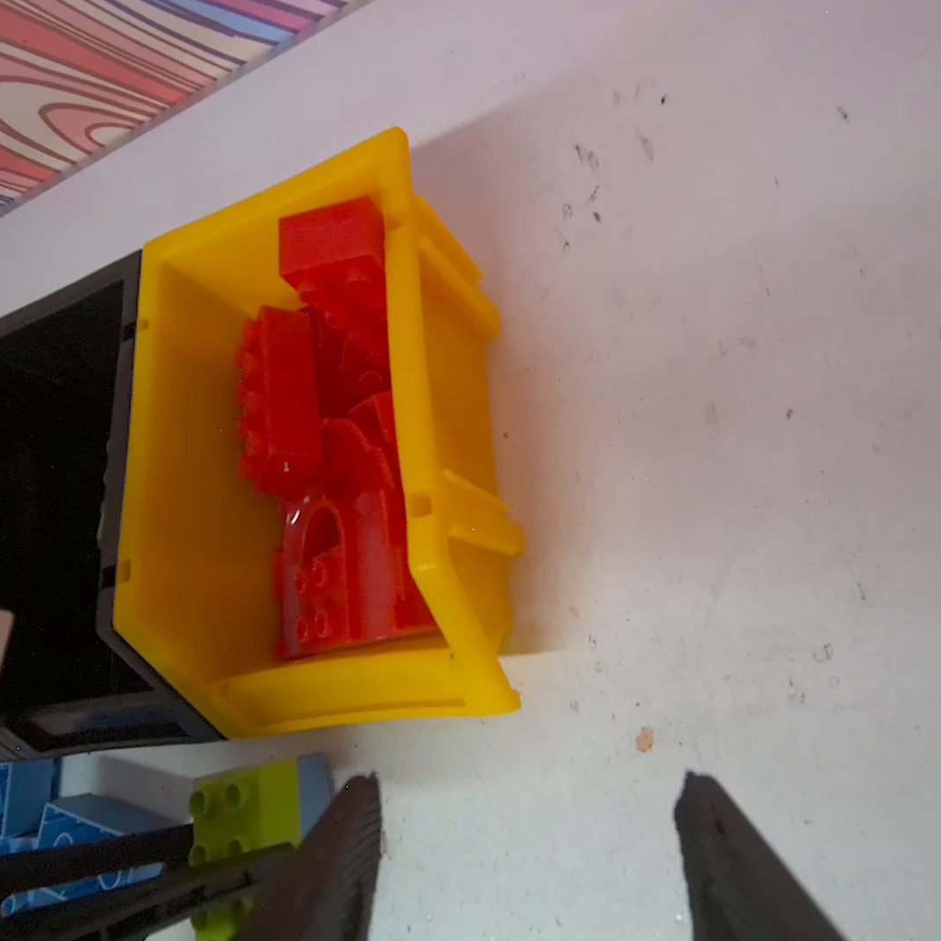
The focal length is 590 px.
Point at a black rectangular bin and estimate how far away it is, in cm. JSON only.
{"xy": [39, 395], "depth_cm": 29.7}
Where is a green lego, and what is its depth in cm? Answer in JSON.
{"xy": [260, 806], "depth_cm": 20.8}
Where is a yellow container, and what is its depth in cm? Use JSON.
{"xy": [197, 613], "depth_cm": 21.3}
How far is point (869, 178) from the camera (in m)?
0.213
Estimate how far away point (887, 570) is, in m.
0.185
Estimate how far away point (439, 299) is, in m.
0.209
